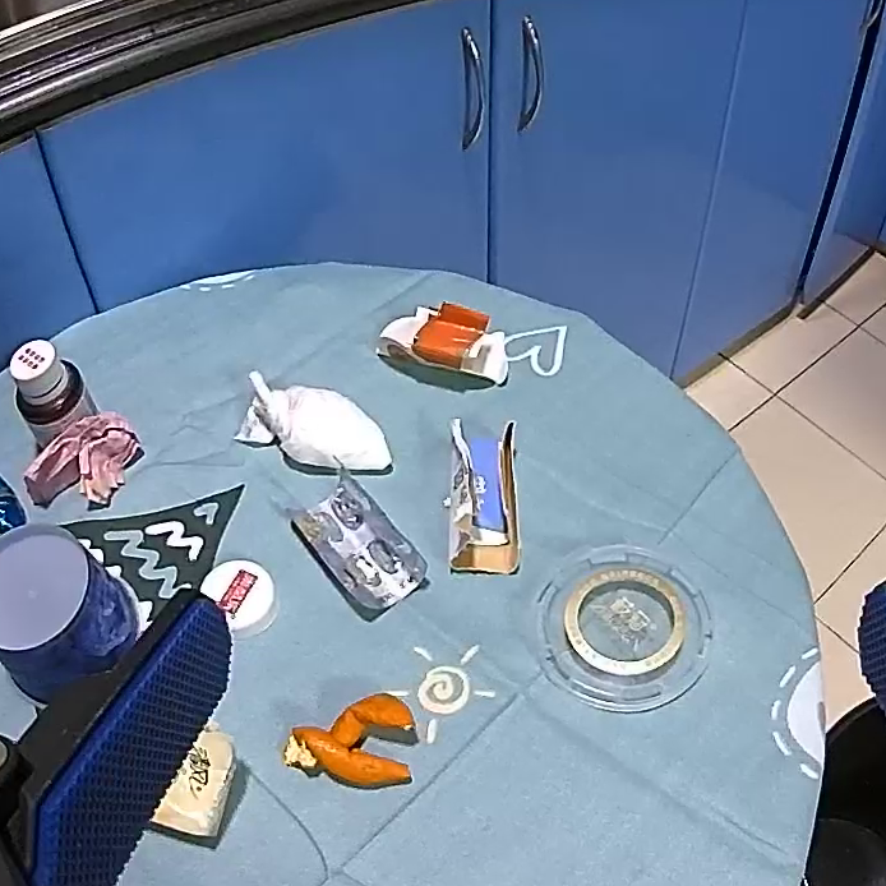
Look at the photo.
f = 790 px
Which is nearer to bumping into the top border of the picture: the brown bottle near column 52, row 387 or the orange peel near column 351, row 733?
The brown bottle.
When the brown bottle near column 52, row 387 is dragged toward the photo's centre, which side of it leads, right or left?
Right.
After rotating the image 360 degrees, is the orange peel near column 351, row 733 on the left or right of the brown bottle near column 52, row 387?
Right.
